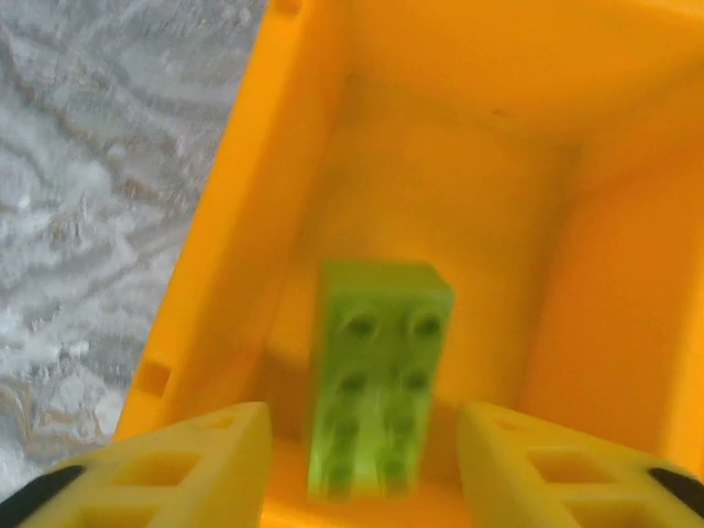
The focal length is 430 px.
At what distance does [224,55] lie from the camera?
0.178 metres

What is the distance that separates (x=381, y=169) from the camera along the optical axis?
16.9 cm

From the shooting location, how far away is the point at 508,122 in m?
0.163

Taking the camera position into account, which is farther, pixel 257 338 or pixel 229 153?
pixel 257 338

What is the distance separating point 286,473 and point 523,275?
0.366ft

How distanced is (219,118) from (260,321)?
89 mm

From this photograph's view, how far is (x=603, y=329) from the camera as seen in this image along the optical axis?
4.85 inches

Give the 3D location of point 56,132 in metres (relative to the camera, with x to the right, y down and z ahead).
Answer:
(-0.124, -0.054, 0.175)

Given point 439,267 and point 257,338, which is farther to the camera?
point 439,267

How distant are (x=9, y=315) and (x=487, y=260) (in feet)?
0.623

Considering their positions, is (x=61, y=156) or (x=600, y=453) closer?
(x=600, y=453)

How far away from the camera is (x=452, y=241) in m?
0.168

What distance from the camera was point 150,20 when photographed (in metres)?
0.179

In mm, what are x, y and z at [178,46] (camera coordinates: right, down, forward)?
(-75, -91, 179)

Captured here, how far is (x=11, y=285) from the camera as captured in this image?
6.70 inches

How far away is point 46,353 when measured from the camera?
0.551 feet

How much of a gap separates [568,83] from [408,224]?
7.1 centimetres
